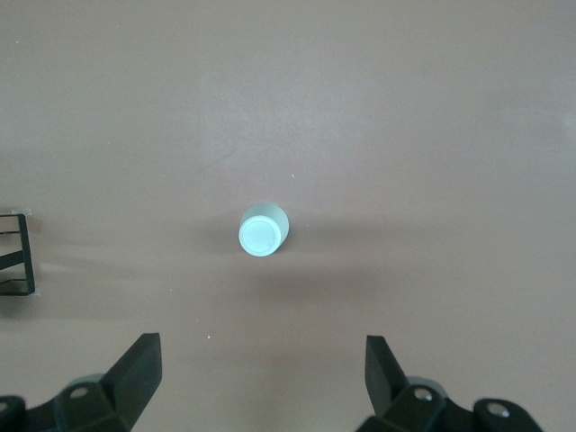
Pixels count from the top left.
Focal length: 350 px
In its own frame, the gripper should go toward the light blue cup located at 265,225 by 2.0 centimetres left and 1.5 centimetres up.
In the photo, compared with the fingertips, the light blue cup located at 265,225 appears higher.
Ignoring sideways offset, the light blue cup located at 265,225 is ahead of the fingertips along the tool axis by 30.0 centimetres.
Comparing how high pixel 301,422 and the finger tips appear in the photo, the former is lower.
